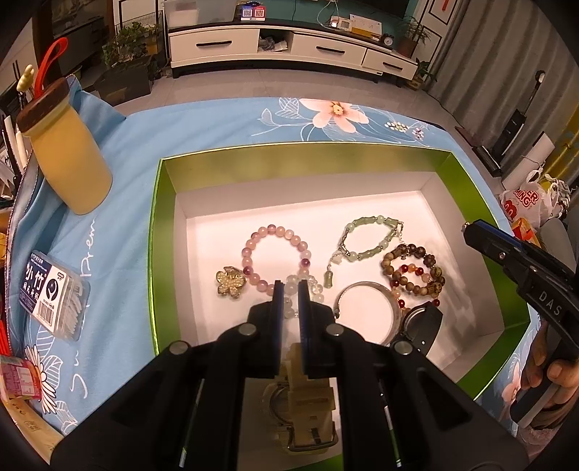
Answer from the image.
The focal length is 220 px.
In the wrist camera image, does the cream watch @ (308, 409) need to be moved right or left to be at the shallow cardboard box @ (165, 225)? Left.
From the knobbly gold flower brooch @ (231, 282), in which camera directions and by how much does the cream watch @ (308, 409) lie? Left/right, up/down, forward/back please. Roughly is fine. 49 mm to the right / 47 mm down / 71 mm back.
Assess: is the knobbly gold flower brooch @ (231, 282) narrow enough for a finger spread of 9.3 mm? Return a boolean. False
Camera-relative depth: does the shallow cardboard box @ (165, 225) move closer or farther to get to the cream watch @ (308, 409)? Closer.
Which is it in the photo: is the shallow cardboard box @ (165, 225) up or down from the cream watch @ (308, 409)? Up.
